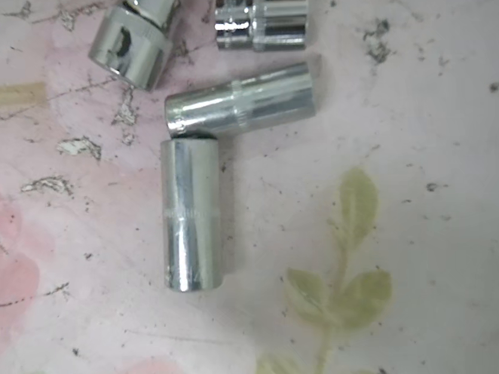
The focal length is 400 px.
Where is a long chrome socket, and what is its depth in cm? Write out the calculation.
Position in the image: (262, 101)
Opposite edges: (167, 124), (313, 87)
Span in the image = √((313 − 167)² + (124 − 87)²) = 151 px
Physical span ≈ 4.7 cm
Distance = focal length × physical span / span in the image = 400 × 4.7 / 151 = 12.5 cm
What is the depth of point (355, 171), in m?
0.137
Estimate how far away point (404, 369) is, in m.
0.137
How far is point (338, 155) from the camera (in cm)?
13.7
